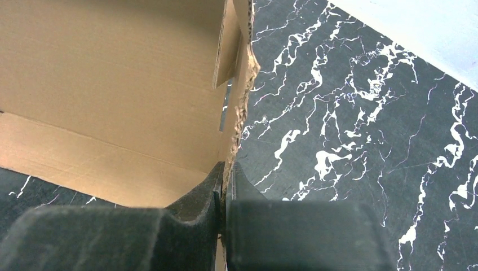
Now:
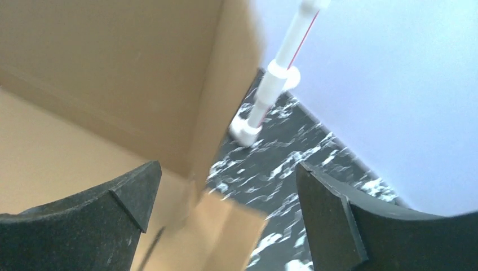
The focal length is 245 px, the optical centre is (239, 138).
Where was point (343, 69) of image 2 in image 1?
out of view
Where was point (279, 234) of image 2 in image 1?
[297, 129]
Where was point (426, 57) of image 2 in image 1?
out of view
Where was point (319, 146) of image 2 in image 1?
[319, 22]
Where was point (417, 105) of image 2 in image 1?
out of view
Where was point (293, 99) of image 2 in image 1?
out of view
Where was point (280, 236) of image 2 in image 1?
[299, 131]
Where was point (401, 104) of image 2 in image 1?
out of view
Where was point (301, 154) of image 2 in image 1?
[300, 36]
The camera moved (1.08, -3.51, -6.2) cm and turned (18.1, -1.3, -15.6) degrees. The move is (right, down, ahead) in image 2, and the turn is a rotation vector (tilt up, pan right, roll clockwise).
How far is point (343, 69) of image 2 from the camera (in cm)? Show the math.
Same point in image 1: out of view, so can't triangulate
Estimated depth ≈ 50.6 cm
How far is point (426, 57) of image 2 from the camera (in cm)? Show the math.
Same point in image 1: out of view, so can't triangulate
Estimated depth ≈ 39.5 cm
